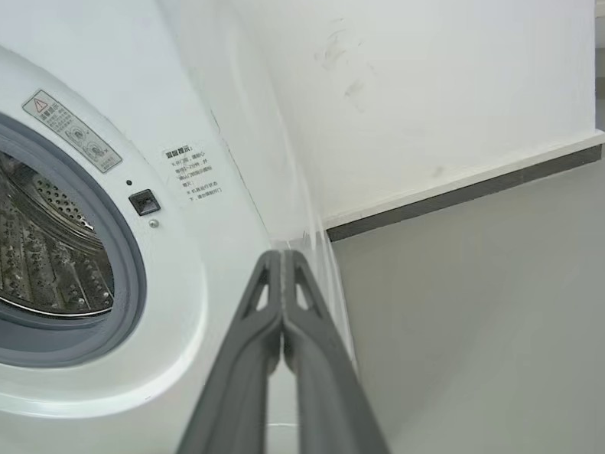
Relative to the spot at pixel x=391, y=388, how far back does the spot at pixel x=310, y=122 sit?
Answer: 0.261 m.
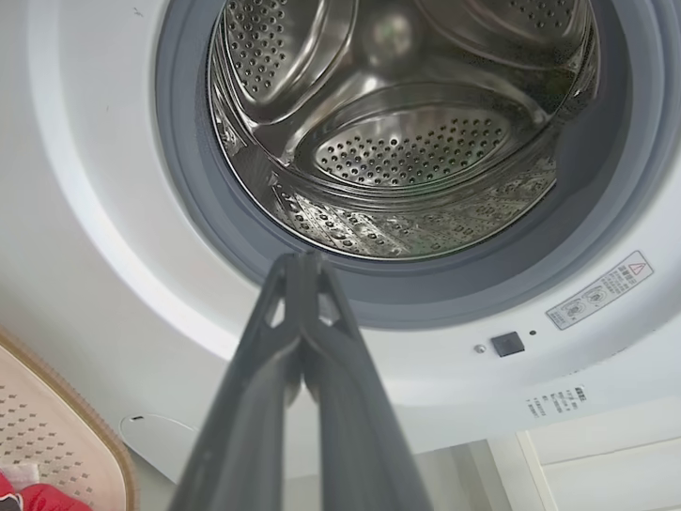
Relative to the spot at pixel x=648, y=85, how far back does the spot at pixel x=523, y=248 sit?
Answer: 0.106 m.
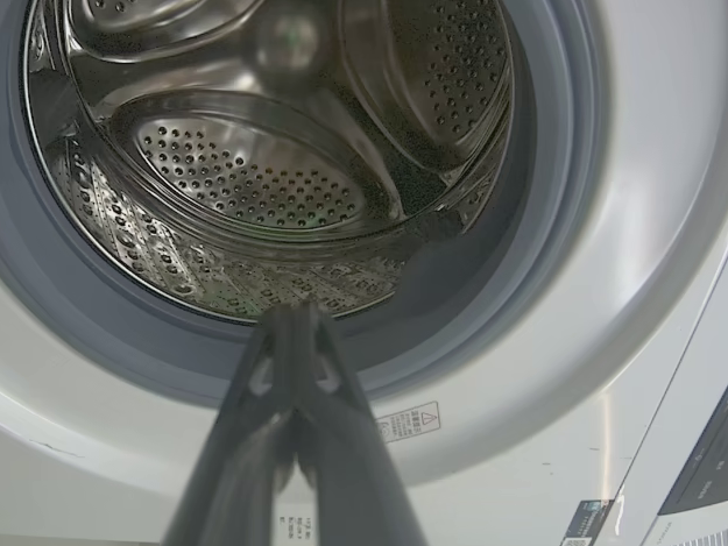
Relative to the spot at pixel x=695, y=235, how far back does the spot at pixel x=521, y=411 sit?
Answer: 0.072 m.
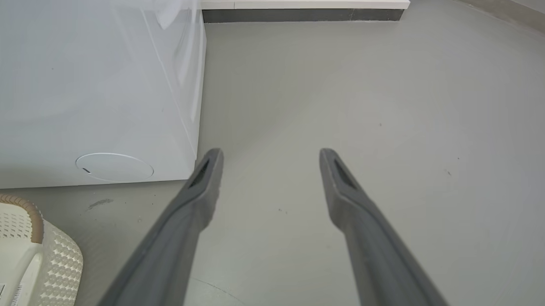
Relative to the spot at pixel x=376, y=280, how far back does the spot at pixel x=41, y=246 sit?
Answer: 0.216 m.
